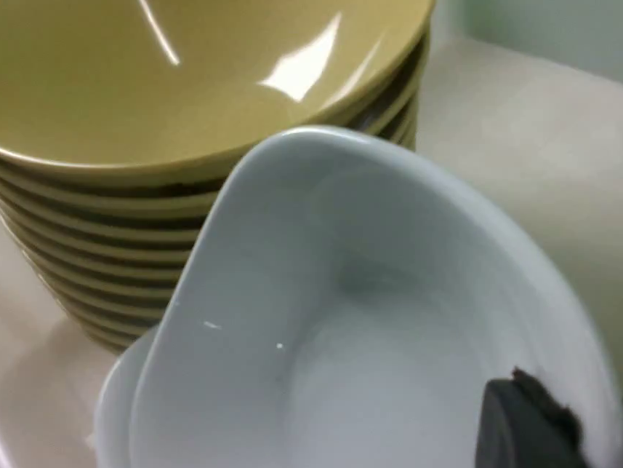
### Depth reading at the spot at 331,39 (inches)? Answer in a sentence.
Measured from the camera, the spot at 331,39 is 14.0 inches away.

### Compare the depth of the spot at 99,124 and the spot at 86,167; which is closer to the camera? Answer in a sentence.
Between the spot at 99,124 and the spot at 86,167, the one closer to the camera is the spot at 86,167.

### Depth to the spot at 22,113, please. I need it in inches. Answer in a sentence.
The depth of the spot at 22,113 is 13.2 inches.

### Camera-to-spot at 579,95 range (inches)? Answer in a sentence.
The spot at 579,95 is at a depth of 20.5 inches.

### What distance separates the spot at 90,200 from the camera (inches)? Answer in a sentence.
The camera is separated from the spot at 90,200 by 9.8 inches.

